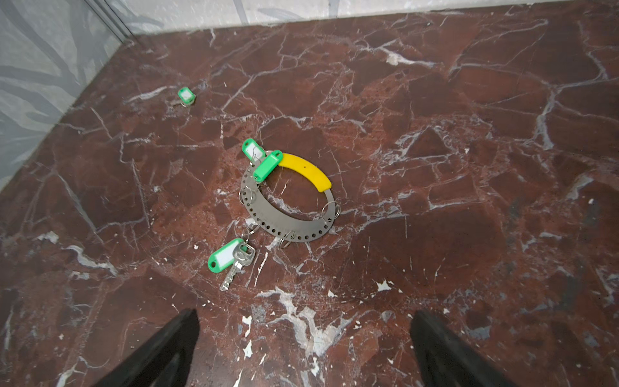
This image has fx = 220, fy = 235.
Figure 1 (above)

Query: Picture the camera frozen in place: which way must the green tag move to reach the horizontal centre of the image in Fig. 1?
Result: right
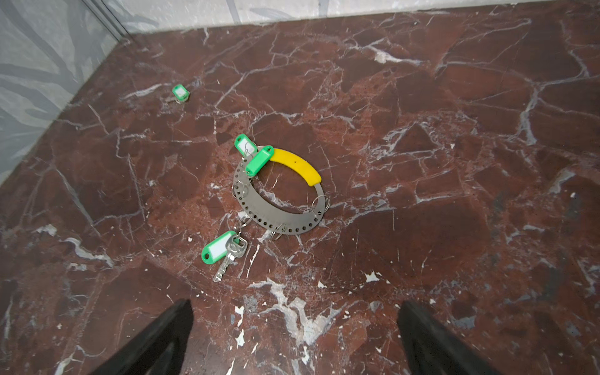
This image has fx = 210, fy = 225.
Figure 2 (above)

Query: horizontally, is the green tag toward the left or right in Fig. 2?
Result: left
